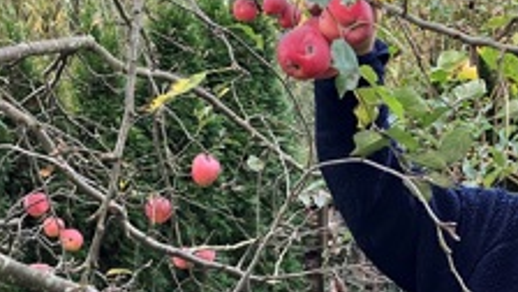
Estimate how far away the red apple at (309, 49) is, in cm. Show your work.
Edge pixels: (313, 18), (313, 80)
Actual span ≈ 8.4 cm
Span in the image = 80 - 18 = 62 px
Focal length ≈ 840 px
Distance from the camera = focal length * actual span / span in the image = 840 * 8.4 / 62 = 113.8 cm
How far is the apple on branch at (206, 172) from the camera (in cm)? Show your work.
Edge pixels: (204, 152), (204, 187)
Actual span ≈ 8.6 cm
Span in the image = 187 - 152 = 35 px
Distance from the camera = focal length * actual span / span in the image = 840 * 8.6 / 35 = 206.4 cm
